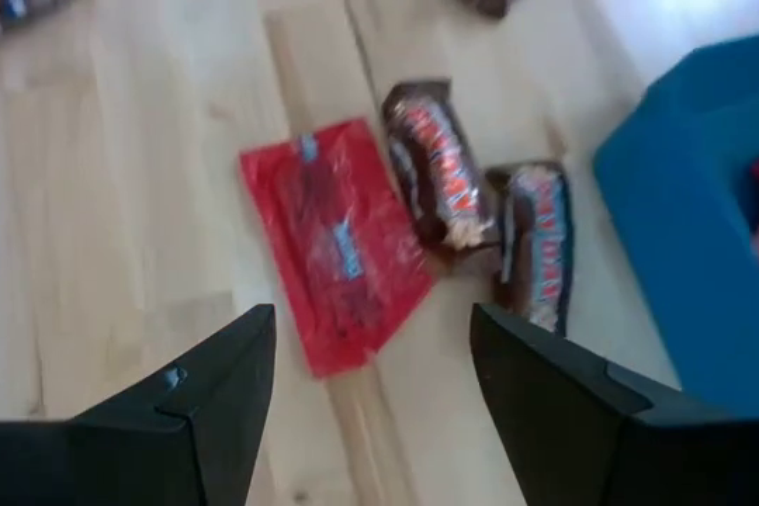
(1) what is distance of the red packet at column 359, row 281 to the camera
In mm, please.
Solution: 201 mm
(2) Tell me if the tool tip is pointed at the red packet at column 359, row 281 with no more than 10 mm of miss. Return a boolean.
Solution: false
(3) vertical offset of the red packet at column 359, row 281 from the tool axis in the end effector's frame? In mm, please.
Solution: 28 mm down
